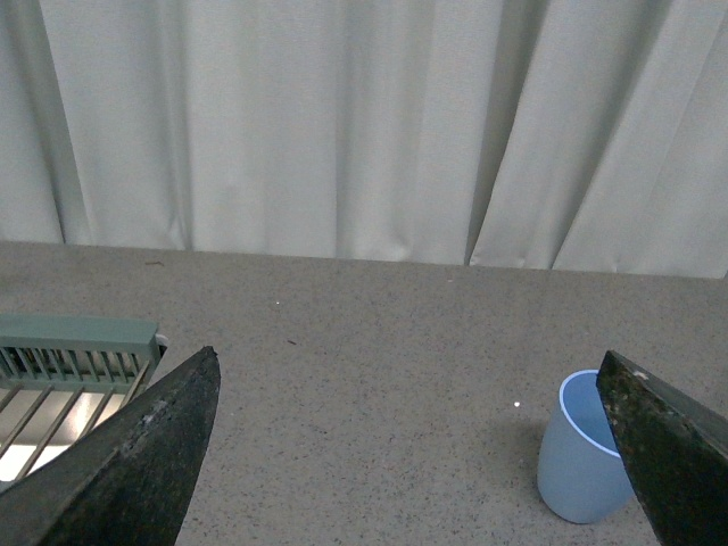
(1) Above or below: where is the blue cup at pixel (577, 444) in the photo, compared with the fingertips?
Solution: below
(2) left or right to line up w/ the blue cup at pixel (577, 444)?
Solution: right
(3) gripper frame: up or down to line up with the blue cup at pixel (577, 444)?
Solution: down
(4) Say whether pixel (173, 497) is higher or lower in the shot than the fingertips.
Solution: lower
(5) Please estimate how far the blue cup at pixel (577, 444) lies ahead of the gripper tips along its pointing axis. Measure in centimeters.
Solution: 13.0
